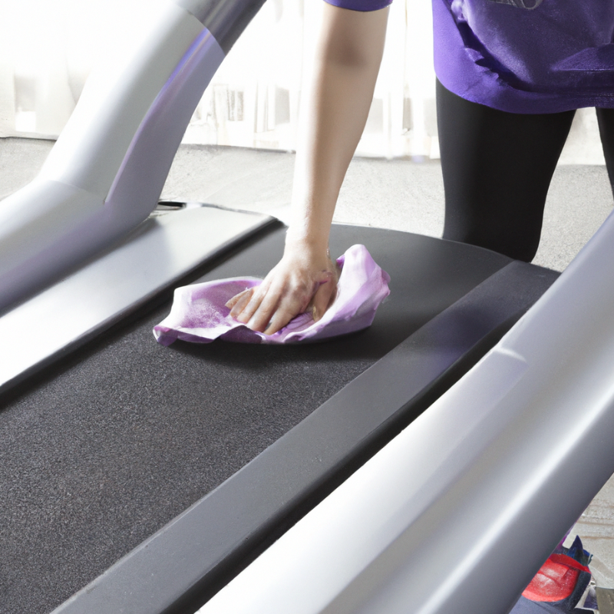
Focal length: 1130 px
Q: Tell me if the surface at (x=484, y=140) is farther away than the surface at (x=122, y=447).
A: yep
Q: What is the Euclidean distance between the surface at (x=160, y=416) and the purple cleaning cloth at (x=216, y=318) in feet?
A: approximately 0.6 ft
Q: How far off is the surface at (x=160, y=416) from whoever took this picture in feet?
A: approximately 4.2 ft
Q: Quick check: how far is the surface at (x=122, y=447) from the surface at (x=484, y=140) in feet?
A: approximately 2.1 ft
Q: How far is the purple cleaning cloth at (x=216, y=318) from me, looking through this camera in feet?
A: approximately 4.6 ft
